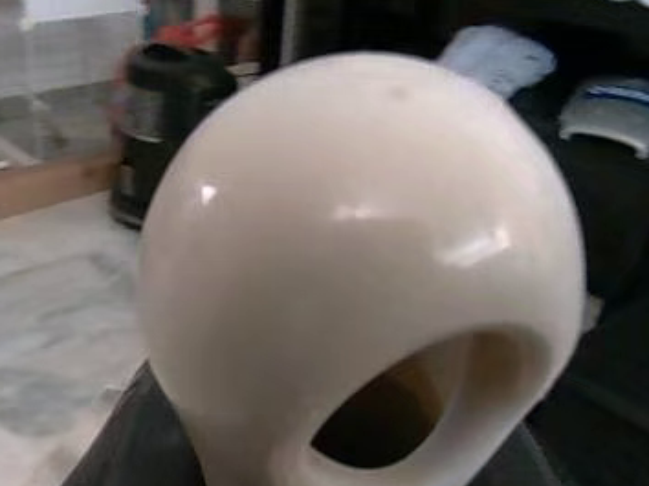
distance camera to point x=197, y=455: 6.0cm
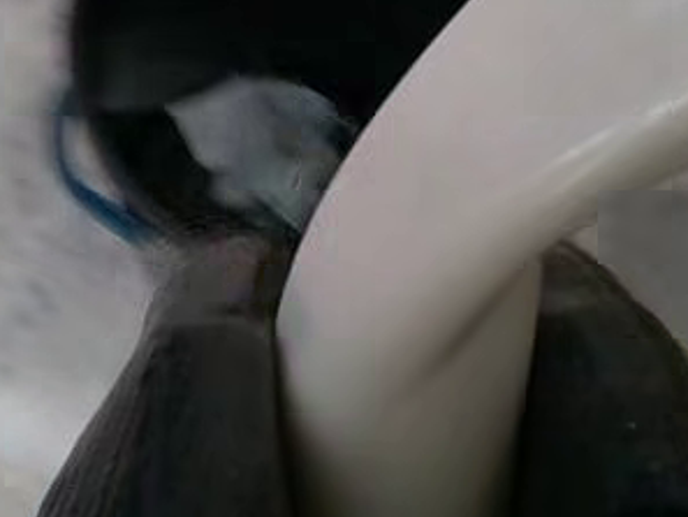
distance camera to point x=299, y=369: 6.7cm
